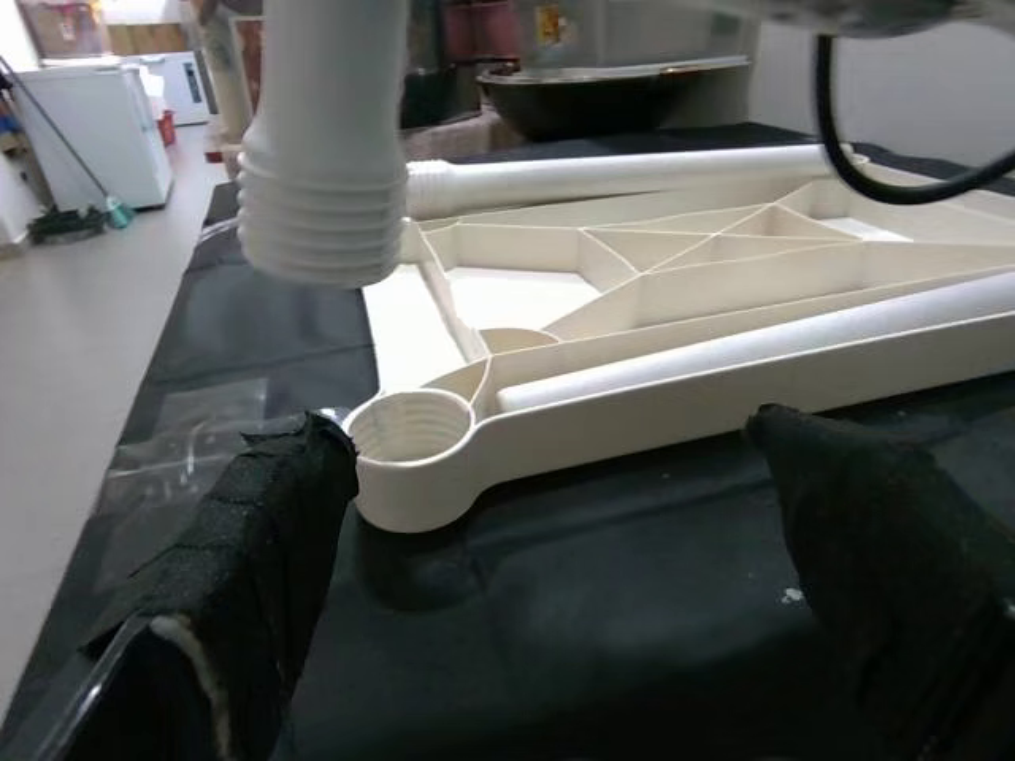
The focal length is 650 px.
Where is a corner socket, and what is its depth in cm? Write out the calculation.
Pixel: (414, 430)
Edges: (406, 394), (426, 529)
Span in the image = sqrt((426 - 406)^2 + (529 - 394)^2) = 136 px
True span ≈ 5.6 cm
Depth = focal length * true span / span in the image = 650 * 5.6 / 136 = 26.8 cm
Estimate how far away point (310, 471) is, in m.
0.09
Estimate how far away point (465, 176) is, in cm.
52.3
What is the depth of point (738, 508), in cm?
25.3
